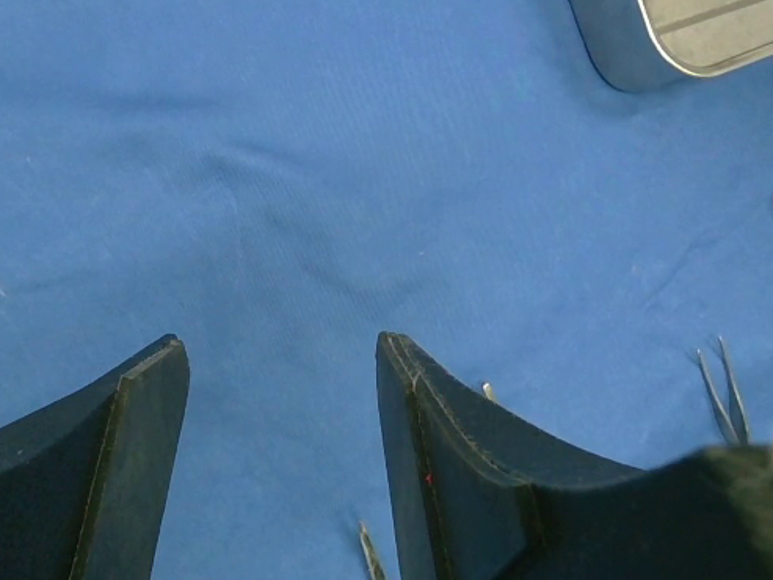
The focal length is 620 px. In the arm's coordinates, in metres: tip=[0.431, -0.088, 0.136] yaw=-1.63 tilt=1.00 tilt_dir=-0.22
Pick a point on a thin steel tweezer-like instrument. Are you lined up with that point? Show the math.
Thin steel tweezer-like instrument: pixel (734, 427)
Going straight down, the gripper lands at: (226, 344)
Gap right in the picture ~ 0.262 m
Gap up in the picture ~ -0.046 m
Picture right, in the arm's axes = (cos(yaw), sin(yaw)) = (cos(-1.63), sin(-1.63)) = (-0.059, -0.998)
Picture up, in the arm's axes = (-sin(yaw), cos(yaw)) = (0.998, -0.059)
Move = gap right * picture right + gap up * picture up = 0.262 * (-0.059, -0.998) + (-0.046) * (0.998, -0.059) = (-0.061, -0.259) m
Target = tip + move = (0.431, -0.088) + (-0.061, -0.259) = (0.370, -0.347) m
Length of the move = sqrt((-0.061)**2 + (-0.259)**2) = 0.266 m
Lined up (within 0.02 m)? 0.266 >= 0.02, so no
